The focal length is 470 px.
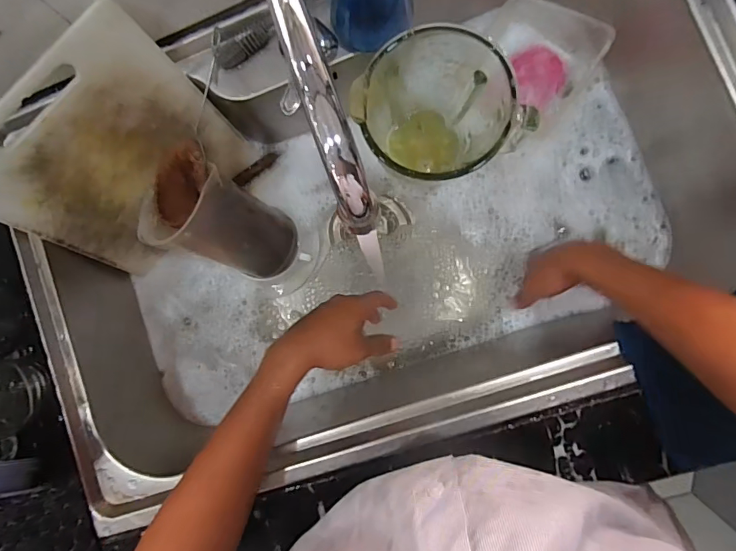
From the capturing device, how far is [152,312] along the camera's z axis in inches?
26.45

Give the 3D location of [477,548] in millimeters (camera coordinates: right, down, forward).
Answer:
(57, 149, 277)

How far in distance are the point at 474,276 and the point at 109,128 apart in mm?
482

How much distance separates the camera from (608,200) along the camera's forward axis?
2.105 feet

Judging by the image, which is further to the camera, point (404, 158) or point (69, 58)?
point (404, 158)

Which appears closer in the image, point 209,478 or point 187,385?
point 209,478

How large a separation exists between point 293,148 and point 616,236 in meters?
0.437

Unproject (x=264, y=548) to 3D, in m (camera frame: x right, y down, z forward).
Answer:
(-0.108, 0.277, 0.488)

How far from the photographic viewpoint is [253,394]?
0.435m

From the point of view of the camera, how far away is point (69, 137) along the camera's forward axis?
452 mm

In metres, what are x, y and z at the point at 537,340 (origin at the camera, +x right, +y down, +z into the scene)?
(0.210, 0.081, 0.638)

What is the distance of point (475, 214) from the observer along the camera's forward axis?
645 millimetres

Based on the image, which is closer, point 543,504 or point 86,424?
point 543,504

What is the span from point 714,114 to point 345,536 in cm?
53.5

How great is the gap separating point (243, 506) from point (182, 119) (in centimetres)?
42.0

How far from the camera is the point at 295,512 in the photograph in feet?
1.603

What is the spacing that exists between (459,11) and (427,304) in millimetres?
368

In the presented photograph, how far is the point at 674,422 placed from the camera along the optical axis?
0.470m

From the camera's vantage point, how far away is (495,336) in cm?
64.6

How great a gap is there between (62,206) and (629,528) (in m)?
0.594

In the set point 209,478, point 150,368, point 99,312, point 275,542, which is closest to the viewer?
point 209,478

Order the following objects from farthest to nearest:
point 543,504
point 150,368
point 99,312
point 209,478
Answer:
point 150,368, point 99,312, point 209,478, point 543,504

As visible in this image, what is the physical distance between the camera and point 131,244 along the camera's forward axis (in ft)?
1.980
